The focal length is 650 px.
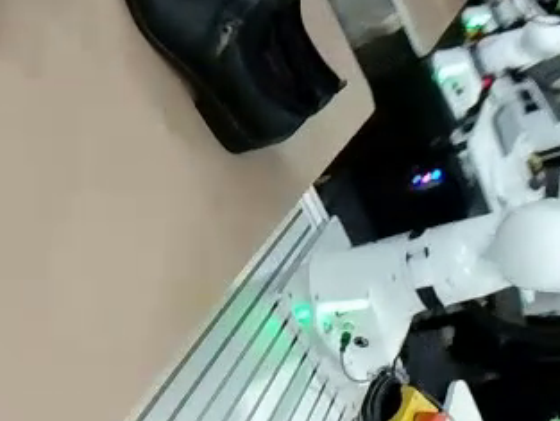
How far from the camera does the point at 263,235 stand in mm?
653

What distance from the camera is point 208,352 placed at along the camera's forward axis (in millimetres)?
738

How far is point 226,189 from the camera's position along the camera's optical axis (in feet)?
2.045

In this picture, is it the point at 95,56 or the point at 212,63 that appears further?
the point at 212,63

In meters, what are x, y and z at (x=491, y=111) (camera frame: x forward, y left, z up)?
(2.183, -0.733, 0.355)

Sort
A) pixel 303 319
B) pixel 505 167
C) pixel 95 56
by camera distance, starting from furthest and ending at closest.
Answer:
pixel 505 167, pixel 303 319, pixel 95 56

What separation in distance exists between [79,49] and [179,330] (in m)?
0.242

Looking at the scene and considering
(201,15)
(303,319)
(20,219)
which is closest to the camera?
(20,219)

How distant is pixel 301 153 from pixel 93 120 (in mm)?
321

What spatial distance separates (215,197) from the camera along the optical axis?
23.84 inches

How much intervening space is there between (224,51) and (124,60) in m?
0.089

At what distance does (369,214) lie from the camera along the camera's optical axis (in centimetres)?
290.6

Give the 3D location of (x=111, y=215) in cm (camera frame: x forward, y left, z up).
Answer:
(49.1, 13.0, -0.3)

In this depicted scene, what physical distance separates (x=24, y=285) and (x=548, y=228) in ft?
1.929

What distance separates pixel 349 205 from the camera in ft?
9.096

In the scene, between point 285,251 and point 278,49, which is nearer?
point 278,49

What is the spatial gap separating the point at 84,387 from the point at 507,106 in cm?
232.9

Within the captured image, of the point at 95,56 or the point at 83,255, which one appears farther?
the point at 95,56

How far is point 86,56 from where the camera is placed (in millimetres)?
510

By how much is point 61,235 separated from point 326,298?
524mm

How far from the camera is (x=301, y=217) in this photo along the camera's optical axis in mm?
995

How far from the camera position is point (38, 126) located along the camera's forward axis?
45.1cm

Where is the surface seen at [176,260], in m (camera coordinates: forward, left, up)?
(0.536, 0.087, -0.041)
